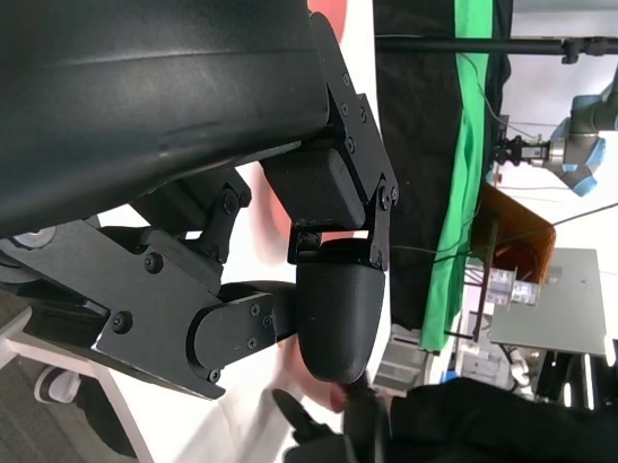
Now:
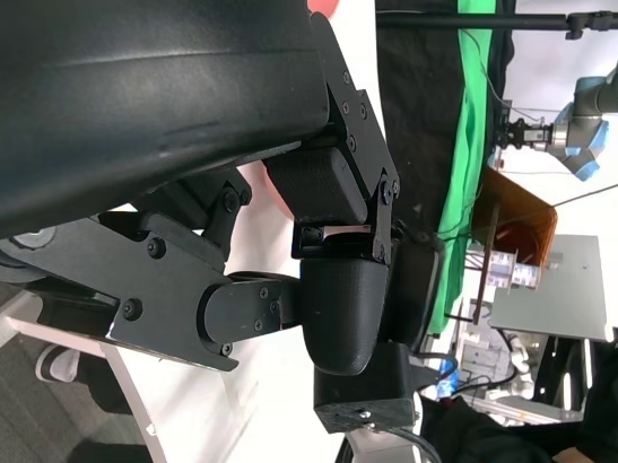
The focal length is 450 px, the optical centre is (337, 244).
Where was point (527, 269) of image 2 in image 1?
[526, 286]
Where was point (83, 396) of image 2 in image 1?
[81, 417]
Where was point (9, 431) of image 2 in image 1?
[7, 455]
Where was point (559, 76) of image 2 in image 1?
[555, 92]
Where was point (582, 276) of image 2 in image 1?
[581, 291]
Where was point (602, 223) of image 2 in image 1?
[602, 238]
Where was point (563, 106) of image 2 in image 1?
[559, 121]
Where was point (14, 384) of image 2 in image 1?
[12, 406]
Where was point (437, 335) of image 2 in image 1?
[437, 353]
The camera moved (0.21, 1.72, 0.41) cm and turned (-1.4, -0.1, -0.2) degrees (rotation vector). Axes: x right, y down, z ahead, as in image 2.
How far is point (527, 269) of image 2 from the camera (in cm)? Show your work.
Same point in image 1: (526, 286)
Lens distortion: small
With the camera's turn undone = (526, 286) rotated by (1.4, 0.1, 0.2) degrees = (526, 276)
Disparity in y = 276 - 269 = 7 px, too small to triangulate
Depth ≈ 109.0 cm
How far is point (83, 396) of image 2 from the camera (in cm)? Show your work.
Same point in image 1: (81, 417)
Lens distortion: small
With the camera's turn undone = (81, 417) rotated by (1.4, 0.1, 0.2) degrees = (84, 403)
Disparity in y = 403 - 396 = 7 px, too small to triangulate
Depth ≈ 95.6 cm
